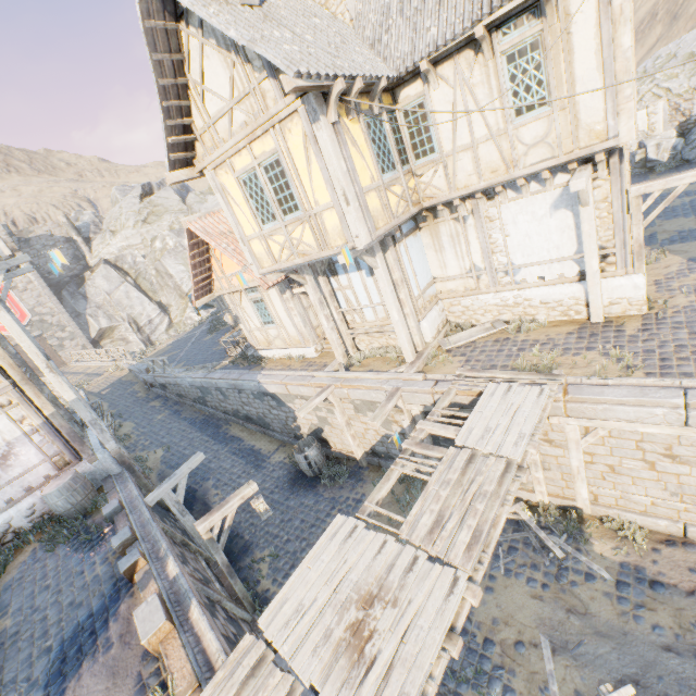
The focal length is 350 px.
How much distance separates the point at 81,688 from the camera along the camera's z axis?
5.49 m

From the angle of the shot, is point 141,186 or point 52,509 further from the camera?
point 141,186

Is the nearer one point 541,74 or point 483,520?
point 483,520

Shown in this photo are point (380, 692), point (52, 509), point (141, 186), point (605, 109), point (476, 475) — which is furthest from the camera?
point (141, 186)

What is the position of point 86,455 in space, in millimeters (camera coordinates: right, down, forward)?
(-8132, 3331, 10820)

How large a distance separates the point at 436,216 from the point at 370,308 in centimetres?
337

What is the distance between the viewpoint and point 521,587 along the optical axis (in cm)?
735

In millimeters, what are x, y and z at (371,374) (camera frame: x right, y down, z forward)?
(697, 794, 10375)

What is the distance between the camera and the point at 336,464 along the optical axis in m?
12.7

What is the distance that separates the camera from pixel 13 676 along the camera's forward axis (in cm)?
614

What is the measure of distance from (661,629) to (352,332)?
31.4 ft

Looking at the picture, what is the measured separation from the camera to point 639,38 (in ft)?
173

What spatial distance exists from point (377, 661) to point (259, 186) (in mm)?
9103

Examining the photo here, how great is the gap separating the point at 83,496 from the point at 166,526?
2.60 meters

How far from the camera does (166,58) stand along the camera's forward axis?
728 centimetres

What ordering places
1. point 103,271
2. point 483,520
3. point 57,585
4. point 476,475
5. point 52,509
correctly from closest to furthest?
point 483,520 < point 476,475 < point 57,585 < point 52,509 < point 103,271

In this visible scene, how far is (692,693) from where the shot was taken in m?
5.33

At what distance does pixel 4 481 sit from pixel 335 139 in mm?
12616

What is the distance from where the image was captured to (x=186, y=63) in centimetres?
759

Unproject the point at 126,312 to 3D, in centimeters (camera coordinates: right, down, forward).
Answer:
(-2639, -421, 4150)

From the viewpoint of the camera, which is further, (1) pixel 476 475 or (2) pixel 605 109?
(2) pixel 605 109

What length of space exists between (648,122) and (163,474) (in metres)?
31.3

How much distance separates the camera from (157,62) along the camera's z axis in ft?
23.6
